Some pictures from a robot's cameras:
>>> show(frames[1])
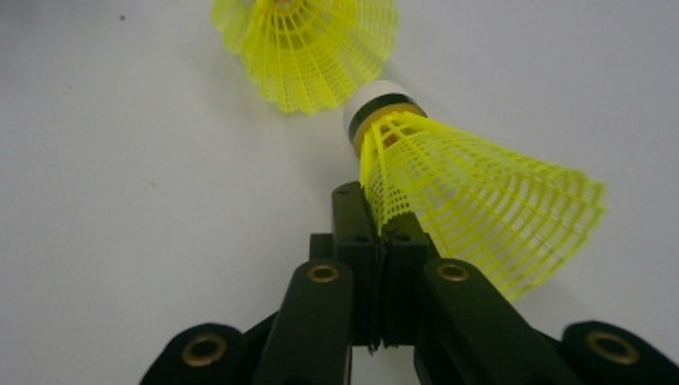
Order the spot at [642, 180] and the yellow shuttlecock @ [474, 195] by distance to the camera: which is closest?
the yellow shuttlecock @ [474, 195]
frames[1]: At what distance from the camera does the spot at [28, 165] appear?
about 5.6 in
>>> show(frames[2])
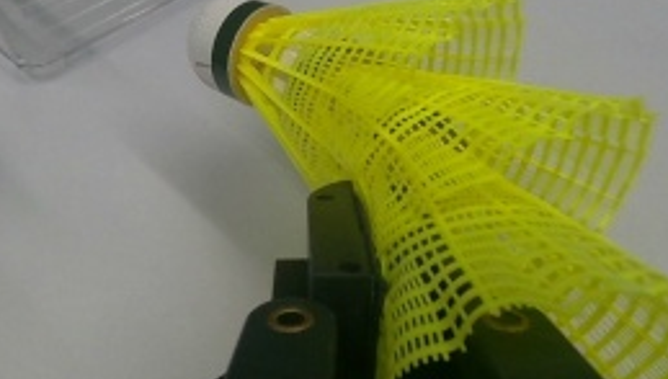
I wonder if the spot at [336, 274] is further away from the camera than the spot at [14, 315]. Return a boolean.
false
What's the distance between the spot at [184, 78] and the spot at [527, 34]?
about 5.1 in
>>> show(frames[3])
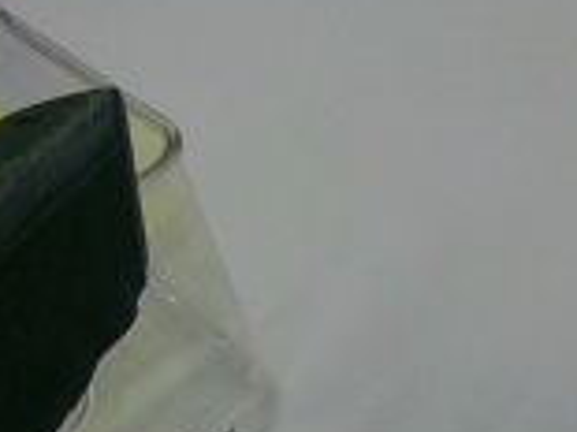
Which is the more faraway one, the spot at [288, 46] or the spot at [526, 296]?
the spot at [288, 46]
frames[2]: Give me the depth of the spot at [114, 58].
about 7.9 in
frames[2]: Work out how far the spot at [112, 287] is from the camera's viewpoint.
about 5.6 in
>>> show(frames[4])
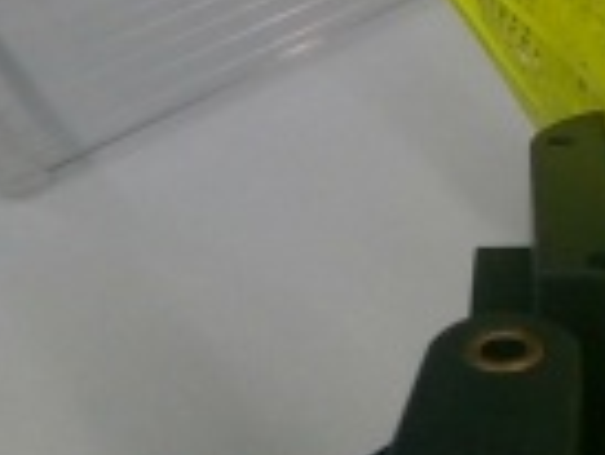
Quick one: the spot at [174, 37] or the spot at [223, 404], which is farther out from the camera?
the spot at [174, 37]
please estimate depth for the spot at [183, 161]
about 11.4 in
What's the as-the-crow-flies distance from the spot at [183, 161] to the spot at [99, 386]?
about 2.8 in
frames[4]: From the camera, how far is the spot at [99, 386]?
about 9.7 in
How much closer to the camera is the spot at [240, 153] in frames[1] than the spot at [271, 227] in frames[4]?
4.7 in
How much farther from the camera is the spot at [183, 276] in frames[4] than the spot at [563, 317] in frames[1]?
5.5 in
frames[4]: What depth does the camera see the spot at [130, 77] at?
about 11.2 in
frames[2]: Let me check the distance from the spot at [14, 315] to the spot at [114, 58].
about 4.0 in
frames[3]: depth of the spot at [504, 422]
about 7.0 in
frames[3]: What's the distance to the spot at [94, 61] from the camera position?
about 13.6 in
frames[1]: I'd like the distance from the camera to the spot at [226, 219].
about 5.4 in
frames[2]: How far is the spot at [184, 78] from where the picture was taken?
about 7.7 in
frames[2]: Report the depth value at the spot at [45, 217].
about 6.1 in
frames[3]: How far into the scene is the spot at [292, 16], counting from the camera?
about 13.3 in
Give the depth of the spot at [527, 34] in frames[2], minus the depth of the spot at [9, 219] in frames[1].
3.3 in
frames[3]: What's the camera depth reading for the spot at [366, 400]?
about 7.6 in
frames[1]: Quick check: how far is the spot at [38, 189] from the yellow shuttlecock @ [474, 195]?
about 6.3 in
